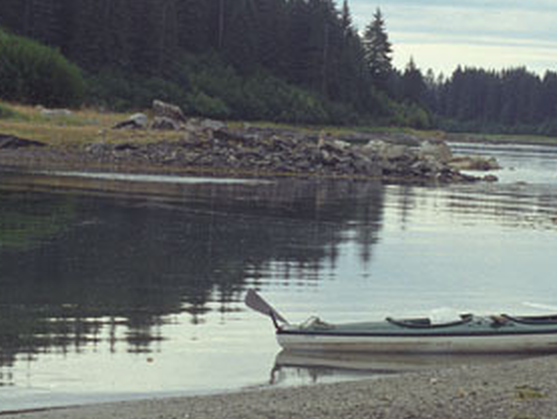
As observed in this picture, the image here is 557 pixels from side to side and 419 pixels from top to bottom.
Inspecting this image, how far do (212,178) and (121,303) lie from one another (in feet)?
155

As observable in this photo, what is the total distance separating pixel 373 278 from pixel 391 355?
39.0 ft

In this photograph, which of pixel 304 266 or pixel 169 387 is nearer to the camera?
pixel 169 387

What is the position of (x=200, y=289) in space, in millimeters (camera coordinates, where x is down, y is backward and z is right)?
(2140, -30582, -2113)

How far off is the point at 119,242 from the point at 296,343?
17.7 m

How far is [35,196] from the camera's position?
53.2m

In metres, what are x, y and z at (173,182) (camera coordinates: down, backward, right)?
(-1.66, -68.68, -6.36)

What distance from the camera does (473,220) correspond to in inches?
2191

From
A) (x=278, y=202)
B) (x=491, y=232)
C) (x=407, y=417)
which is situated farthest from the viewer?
(x=278, y=202)

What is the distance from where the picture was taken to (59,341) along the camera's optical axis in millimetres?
22270

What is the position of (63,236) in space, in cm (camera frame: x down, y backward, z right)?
(92, -3900, -739)

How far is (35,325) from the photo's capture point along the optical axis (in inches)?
936

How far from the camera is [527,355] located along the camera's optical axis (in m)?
22.5

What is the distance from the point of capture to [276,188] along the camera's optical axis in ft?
230

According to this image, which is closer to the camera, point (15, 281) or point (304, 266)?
point (15, 281)

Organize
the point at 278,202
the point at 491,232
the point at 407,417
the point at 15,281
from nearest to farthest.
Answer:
the point at 407,417
the point at 15,281
the point at 491,232
the point at 278,202

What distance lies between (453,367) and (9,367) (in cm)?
809

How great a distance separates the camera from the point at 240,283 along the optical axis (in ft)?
105

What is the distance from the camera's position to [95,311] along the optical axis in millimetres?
26106

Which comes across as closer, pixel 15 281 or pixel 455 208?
pixel 15 281

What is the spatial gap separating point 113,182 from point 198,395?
157 feet

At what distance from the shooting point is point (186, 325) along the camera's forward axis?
2507 centimetres

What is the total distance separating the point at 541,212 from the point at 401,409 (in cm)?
4792
